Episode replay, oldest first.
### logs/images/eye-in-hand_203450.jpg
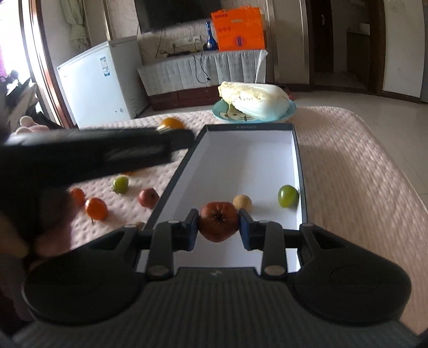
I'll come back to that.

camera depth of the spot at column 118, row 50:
1493 mm
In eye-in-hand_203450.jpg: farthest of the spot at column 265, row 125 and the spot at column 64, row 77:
The spot at column 64, row 77
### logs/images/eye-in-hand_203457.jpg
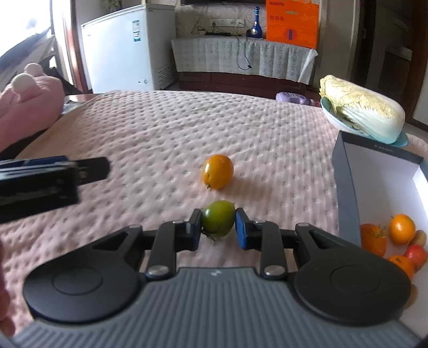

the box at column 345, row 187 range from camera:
172 mm
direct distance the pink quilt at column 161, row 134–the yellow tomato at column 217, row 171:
144 mm
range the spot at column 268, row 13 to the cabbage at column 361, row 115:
1382 mm
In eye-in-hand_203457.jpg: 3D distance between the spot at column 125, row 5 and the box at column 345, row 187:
2687 mm
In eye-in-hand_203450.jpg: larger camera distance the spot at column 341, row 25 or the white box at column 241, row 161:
The spot at column 341, row 25
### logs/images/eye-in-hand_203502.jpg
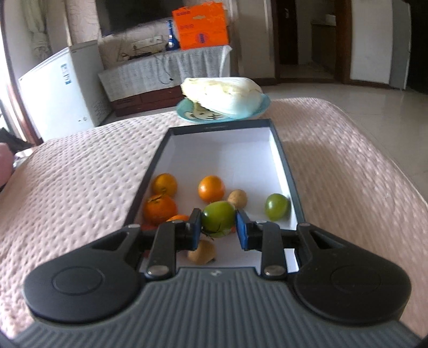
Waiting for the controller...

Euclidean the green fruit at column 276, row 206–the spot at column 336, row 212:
82 mm
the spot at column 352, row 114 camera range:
1439 mm
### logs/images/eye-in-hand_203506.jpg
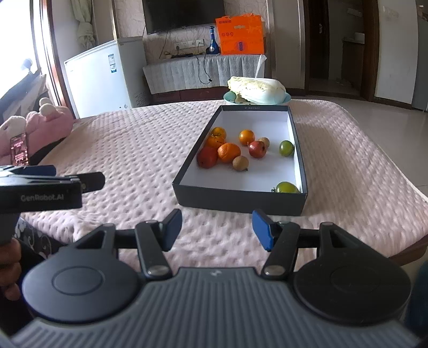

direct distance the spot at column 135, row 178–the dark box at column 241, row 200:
211 mm
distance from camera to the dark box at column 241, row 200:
242 mm
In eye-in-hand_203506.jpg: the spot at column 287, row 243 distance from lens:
72 mm
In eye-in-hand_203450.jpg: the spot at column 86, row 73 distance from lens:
1507 mm
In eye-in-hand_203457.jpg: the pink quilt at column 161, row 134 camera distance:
299 mm
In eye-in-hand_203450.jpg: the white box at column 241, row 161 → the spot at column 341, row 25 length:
3511 mm
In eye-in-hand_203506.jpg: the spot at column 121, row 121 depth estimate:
612 mm
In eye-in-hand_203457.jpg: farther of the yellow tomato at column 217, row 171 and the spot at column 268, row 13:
The spot at column 268, row 13
